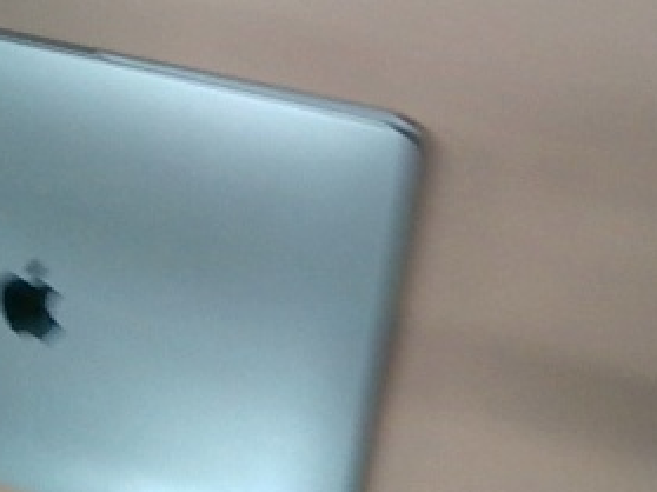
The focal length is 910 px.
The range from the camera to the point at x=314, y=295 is 348 millimeters.
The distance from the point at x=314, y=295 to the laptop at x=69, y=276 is 106 millimeters.
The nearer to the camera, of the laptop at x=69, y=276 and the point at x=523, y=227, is the point at x=523, y=227.
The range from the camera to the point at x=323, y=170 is 332 millimeters.
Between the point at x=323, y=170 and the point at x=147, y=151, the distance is 70 millimeters.
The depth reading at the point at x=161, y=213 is 356 millimeters.
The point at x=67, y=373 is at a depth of 395 millimeters.
